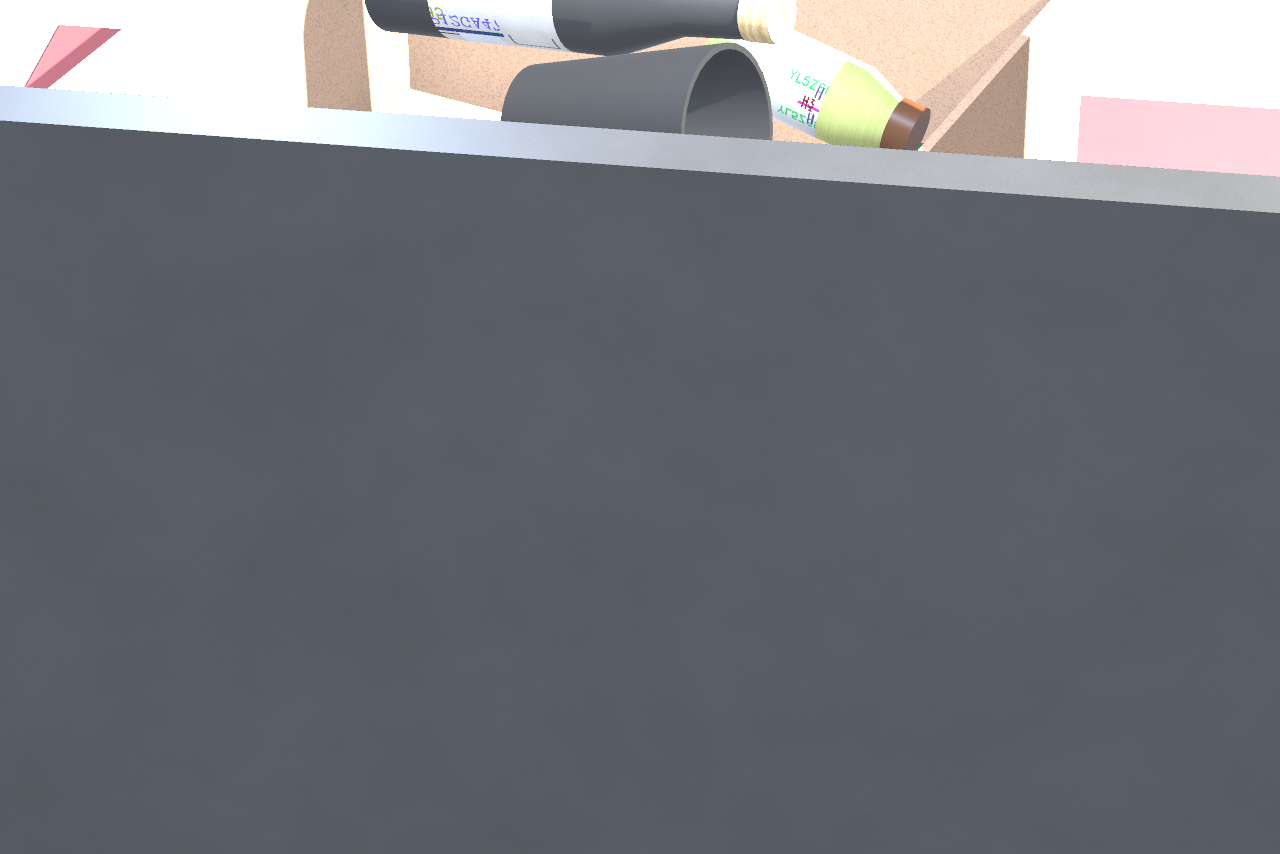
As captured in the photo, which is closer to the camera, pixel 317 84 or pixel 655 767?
pixel 655 767

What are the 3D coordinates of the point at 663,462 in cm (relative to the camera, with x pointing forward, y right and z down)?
(123.6, 0.7, 1.1)

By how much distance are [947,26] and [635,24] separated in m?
0.165

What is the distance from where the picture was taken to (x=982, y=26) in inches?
81.62

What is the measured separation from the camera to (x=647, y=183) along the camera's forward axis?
1.180 meters

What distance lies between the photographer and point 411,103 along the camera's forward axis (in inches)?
89.02

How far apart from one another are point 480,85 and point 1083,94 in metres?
0.352

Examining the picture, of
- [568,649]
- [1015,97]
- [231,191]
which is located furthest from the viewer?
[1015,97]

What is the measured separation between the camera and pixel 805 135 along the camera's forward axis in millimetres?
2162

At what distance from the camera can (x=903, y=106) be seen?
6.683 feet

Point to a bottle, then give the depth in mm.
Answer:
(835, 95), 2035 mm

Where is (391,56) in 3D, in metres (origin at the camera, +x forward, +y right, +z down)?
(2.244, -0.137, -0.204)

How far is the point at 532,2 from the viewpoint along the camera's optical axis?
6.754 ft

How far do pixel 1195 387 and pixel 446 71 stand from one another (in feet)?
3.654

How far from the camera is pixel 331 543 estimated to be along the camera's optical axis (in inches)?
50.11

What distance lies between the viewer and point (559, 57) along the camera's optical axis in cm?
221.3

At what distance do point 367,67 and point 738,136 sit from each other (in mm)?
326

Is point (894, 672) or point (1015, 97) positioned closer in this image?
point (894, 672)
